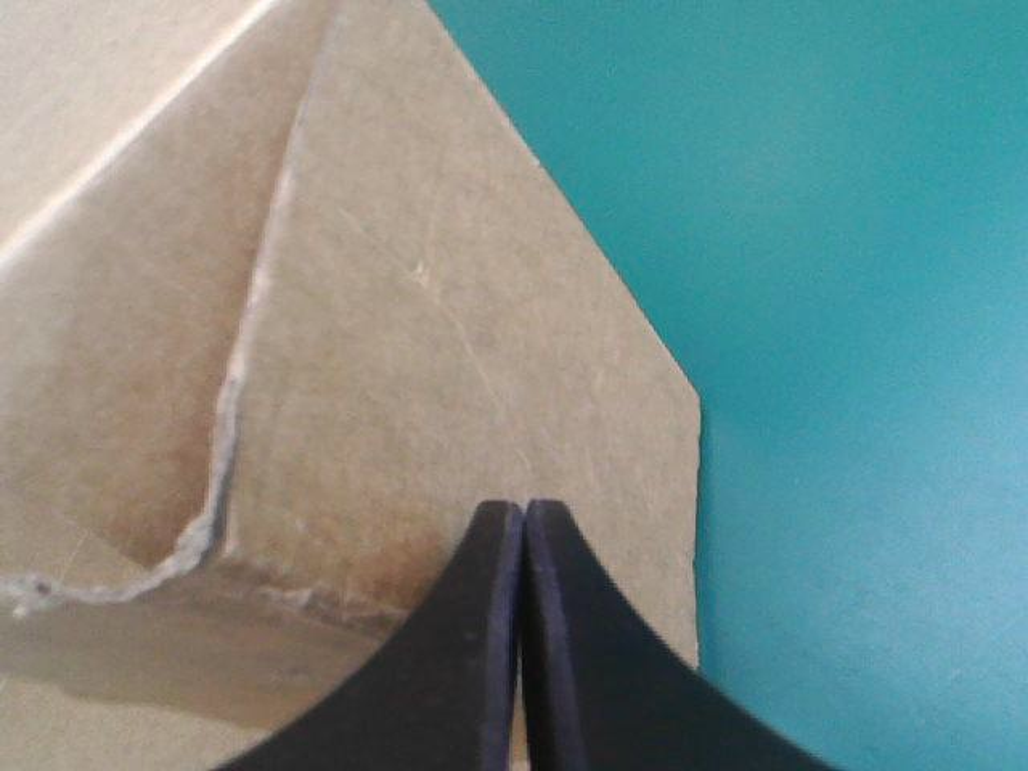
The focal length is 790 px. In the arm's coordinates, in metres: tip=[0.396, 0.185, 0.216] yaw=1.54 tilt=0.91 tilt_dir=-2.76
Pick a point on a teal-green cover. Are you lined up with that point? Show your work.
Teal-green cover: at (797, 175)
Spot straight below the gripper: (724, 641)
Error right in the image ≈ 0.040 m
Error up in the image ≈ 0.149 m
Image right, in the arm's axes = (cos(yaw), sin(yaw)) = (cos(1.54), sin(1.54)) = (0.031, 1.000)
Image up, in the arm's axes = (-sin(yaw), cos(yaw)) = (-1.000, 0.031)
Move = error right * image right + error up * image up = 0.040 * (0.031, 1.000) + 0.149 * (-1.000, 0.031) = (-0.148, 0.045) m
New position = tip + move = (0.396, 0.185) + (-0.148, 0.045) = (0.248, 0.230) m
Length of the move = sqrt((-0.148)^2 + 0.045^2) = 0.155 m
Lined up (within 0.02 m)? 0.155 >= 0.02, so no
